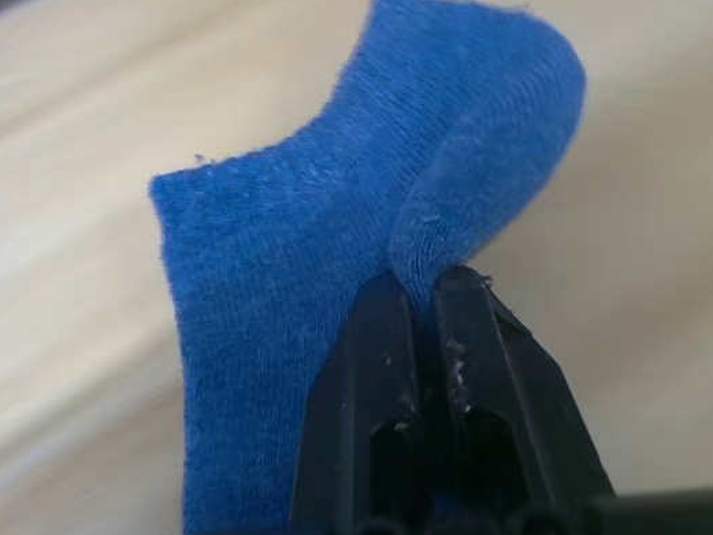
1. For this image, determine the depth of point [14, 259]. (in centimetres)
13.7cm
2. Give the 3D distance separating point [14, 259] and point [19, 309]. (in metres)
0.014m
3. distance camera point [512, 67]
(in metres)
0.104m
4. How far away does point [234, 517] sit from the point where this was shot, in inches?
3.4in
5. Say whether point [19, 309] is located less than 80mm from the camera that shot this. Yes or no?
No
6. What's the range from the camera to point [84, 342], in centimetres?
12.9cm
